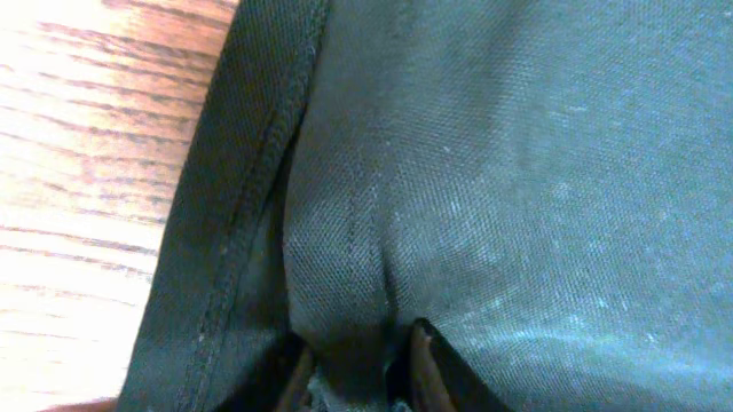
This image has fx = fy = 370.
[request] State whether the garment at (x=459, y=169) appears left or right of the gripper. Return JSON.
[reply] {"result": "right"}
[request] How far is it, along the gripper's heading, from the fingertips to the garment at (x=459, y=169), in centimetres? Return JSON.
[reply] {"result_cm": 1.3}
